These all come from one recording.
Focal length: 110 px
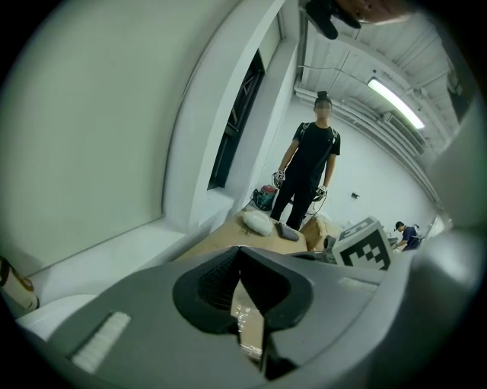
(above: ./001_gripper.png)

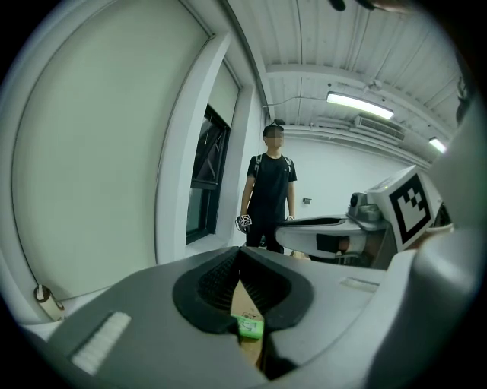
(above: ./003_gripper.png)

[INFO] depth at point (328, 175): 2272 millimetres
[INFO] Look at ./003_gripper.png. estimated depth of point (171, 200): 589 millimetres
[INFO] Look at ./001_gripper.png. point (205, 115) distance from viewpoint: 377 millimetres
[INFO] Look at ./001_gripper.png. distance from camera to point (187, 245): 575 millimetres
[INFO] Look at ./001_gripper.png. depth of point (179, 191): 494 millimetres
